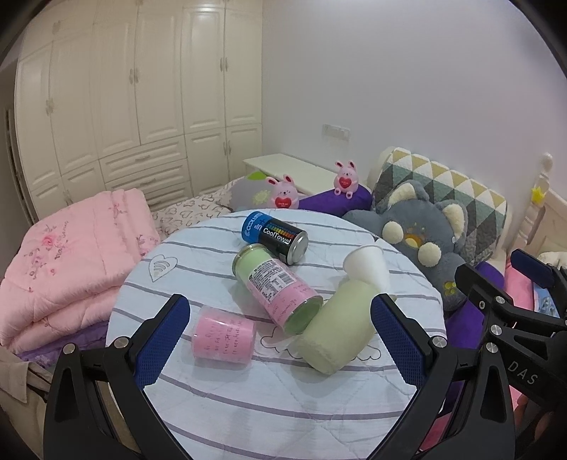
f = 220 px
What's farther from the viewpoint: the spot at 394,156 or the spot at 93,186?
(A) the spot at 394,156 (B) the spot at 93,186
(B)
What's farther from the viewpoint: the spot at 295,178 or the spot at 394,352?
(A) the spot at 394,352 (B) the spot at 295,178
(B)
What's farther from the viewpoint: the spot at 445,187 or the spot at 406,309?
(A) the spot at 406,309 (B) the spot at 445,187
(B)
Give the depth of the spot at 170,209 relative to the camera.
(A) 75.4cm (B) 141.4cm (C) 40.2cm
(B)
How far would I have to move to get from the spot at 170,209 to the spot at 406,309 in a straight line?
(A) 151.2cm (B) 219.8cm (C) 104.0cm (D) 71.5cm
(A)
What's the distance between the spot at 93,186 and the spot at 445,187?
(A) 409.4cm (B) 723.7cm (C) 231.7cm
(C)
